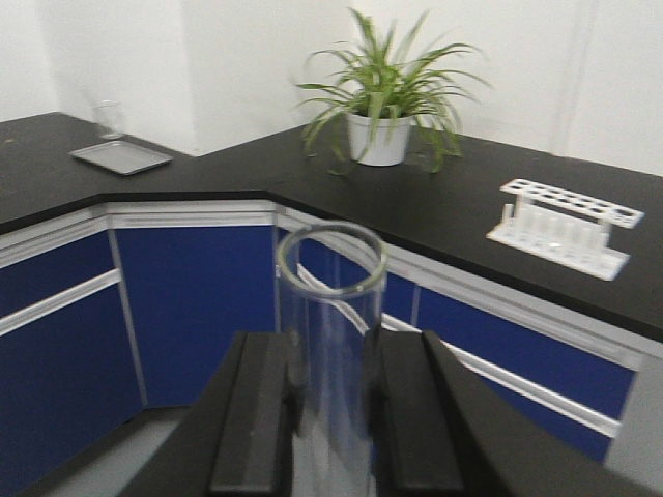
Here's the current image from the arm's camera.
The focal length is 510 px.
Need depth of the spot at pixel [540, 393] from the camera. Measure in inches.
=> 36.6 in
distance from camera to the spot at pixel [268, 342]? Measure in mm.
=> 113 mm
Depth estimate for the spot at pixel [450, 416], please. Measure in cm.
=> 8.7 cm
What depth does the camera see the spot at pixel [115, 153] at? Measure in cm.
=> 132.1 cm
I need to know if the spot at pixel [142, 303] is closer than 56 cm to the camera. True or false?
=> false
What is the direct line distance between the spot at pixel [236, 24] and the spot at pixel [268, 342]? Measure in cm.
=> 134.8 cm
